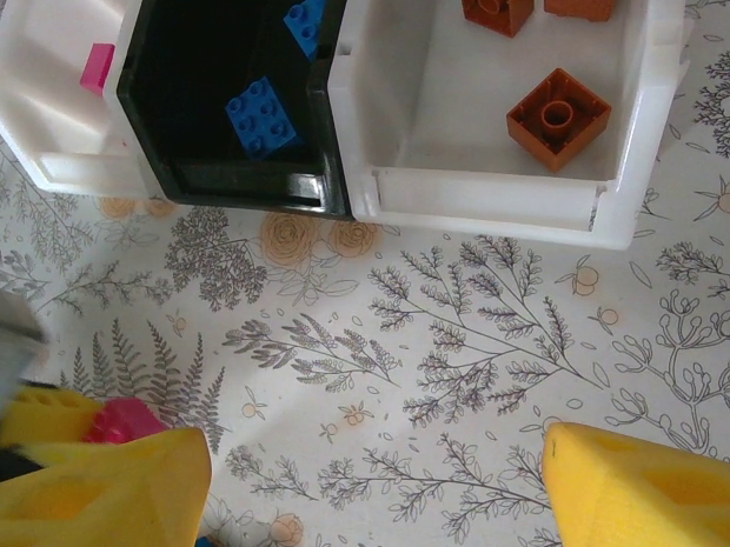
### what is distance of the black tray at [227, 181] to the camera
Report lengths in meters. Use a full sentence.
In camera coordinates, the black tray at [227, 181] has a depth of 0.245 meters.

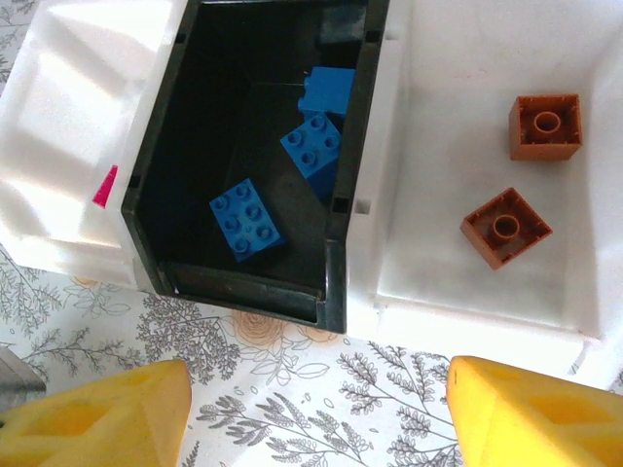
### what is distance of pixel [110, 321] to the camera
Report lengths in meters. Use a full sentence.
In camera coordinates, pixel [110, 321] has a depth of 0.274 meters.

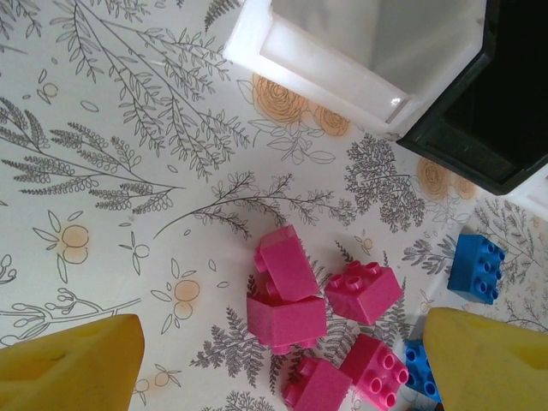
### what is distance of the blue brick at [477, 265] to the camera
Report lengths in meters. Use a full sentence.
In camera coordinates, the blue brick at [477, 265] has a depth of 0.257 meters.

